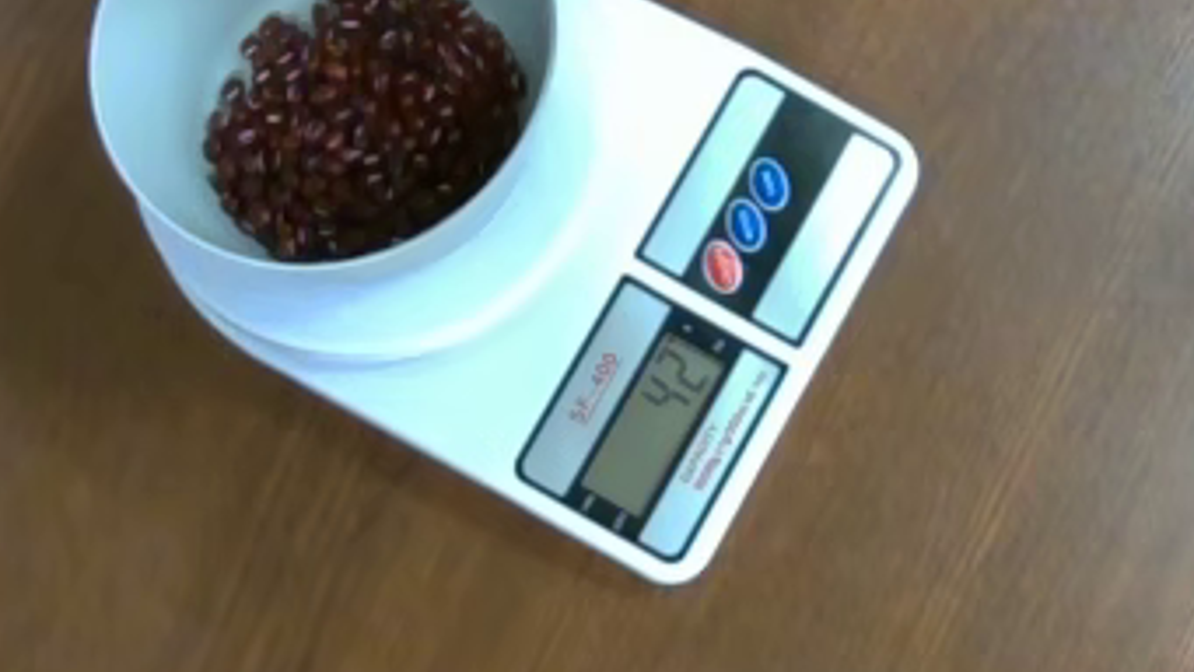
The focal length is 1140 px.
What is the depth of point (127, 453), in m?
0.364
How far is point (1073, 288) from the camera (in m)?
0.347
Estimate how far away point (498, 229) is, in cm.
31.8
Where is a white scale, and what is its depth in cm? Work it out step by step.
Location: (677, 250)
Edges: (402, 438), (647, 1)
Span in the image = √((647 − 402)² + (438 − 1)²) = 501 px
Actual span ≈ 15.2 cm
Depth = focal length × actual span ÷ span in the image = 1140 × 15.2 ÷ 501 = 34.6 cm
